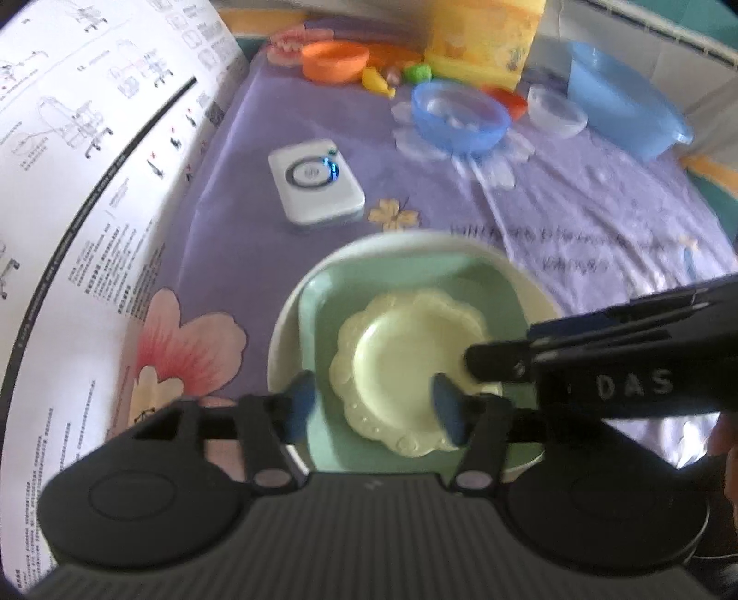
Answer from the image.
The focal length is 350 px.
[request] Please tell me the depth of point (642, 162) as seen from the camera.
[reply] About 0.404 meters
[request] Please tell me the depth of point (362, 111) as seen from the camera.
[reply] About 0.347 meters
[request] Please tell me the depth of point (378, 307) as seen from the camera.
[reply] About 0.207 meters
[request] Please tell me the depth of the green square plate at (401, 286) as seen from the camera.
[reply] About 0.221 meters
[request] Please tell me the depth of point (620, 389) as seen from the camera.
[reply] About 0.068 meters
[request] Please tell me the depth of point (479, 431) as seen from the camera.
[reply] About 0.079 meters
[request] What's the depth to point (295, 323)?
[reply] About 0.194 meters
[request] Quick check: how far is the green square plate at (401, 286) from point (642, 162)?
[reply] About 0.515 meters
